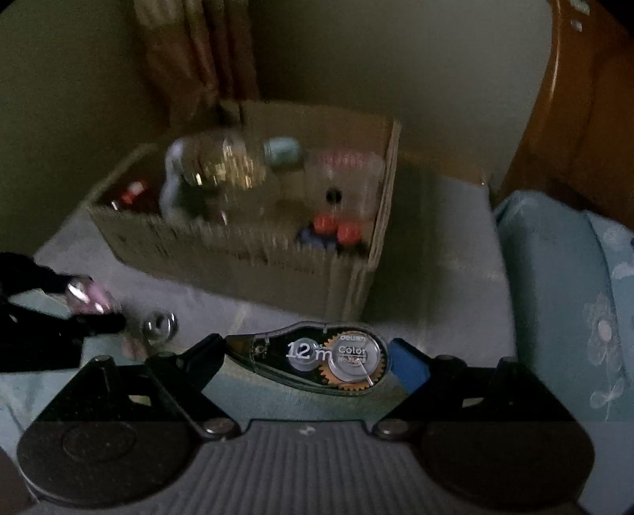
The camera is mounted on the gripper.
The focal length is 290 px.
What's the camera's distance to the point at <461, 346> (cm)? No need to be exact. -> 22
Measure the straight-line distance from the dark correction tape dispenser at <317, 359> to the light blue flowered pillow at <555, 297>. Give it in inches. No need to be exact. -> 19
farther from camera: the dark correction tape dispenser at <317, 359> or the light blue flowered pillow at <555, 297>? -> light blue flowered pillow
